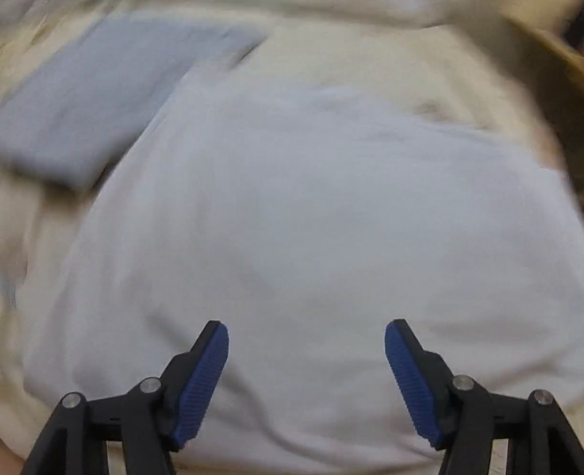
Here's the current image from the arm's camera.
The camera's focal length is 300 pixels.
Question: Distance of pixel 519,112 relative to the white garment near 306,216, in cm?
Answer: Roughly 57.8 centimetres in a straight line.

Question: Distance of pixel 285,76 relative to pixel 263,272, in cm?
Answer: Roughly 25.2 centimetres in a straight line.

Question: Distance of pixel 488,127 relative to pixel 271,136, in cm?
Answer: Roughly 35.3 centimetres in a straight line.

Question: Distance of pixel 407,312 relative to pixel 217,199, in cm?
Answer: Roughly 15.4 centimetres in a straight line.

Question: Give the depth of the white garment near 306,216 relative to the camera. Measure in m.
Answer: The camera is 0.210 metres from the white garment near 306,216.

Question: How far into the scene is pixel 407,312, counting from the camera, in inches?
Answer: About 7.3 inches.

